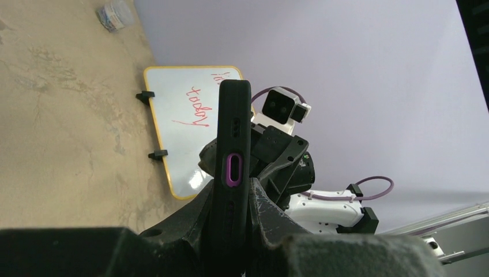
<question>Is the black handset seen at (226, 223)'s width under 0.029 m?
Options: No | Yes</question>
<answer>Yes</answer>
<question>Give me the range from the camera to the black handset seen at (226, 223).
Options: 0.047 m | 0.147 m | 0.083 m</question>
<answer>0.083 m</answer>
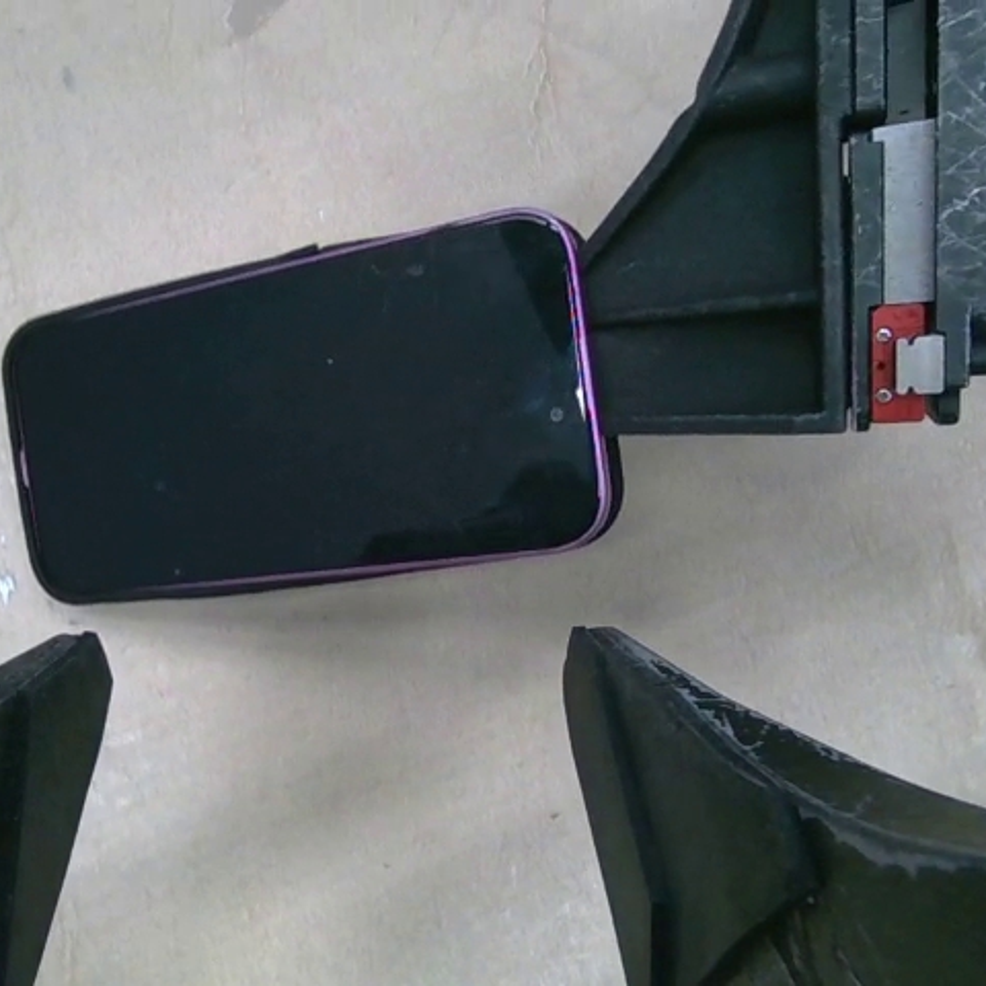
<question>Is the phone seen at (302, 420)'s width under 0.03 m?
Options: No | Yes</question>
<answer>No</answer>
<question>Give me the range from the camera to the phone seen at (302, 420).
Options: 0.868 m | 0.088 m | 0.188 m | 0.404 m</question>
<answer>0.188 m</answer>
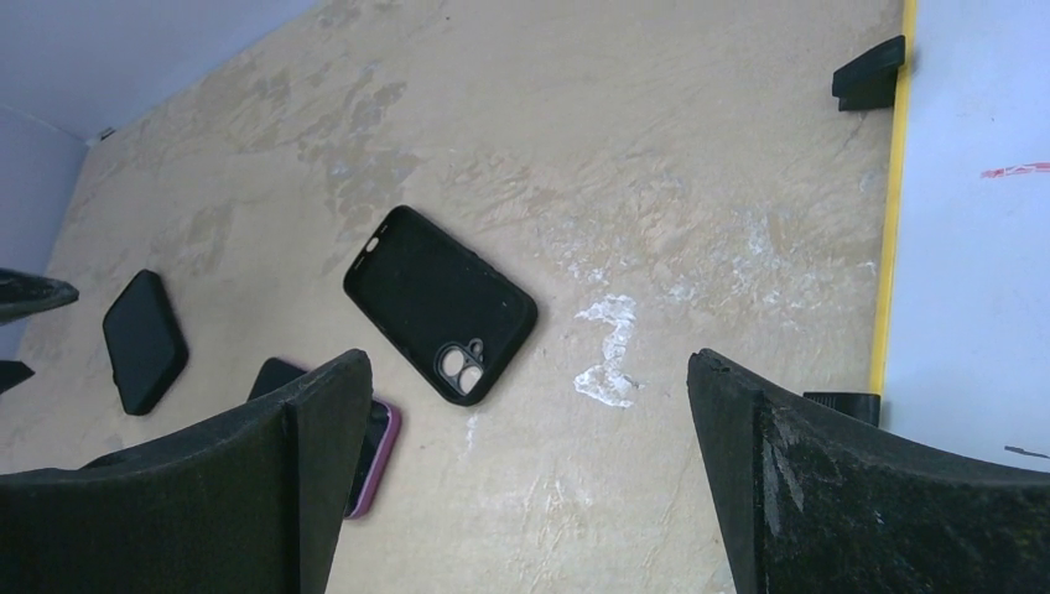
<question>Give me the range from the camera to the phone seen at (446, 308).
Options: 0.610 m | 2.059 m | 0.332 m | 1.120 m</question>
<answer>0.332 m</answer>
